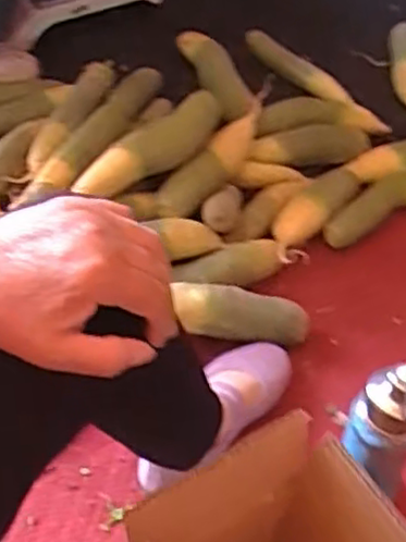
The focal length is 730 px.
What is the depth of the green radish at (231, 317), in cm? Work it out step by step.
Opposite edges: (173, 306), (309, 320)
True size ≈ 16.8 cm
Size in pixels = √((309 − 173)² + (320 − 306)²) = 137 px
Distance = focal length × true size ÷ size in pixels = 730 × 16.8 ÷ 137 = 89.5 cm
